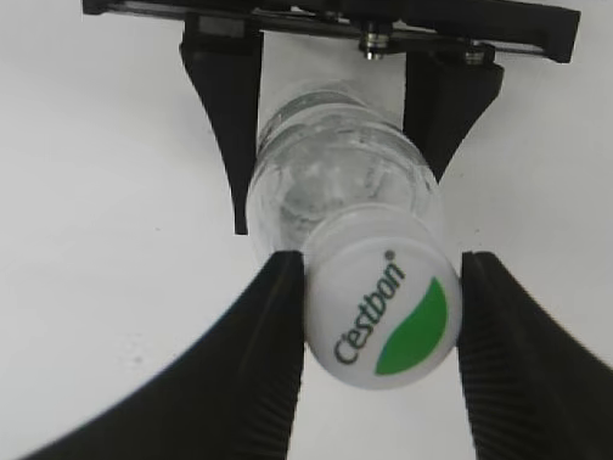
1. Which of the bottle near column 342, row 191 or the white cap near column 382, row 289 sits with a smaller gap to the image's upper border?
the bottle
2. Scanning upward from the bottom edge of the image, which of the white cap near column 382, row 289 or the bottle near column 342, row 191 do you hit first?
the white cap
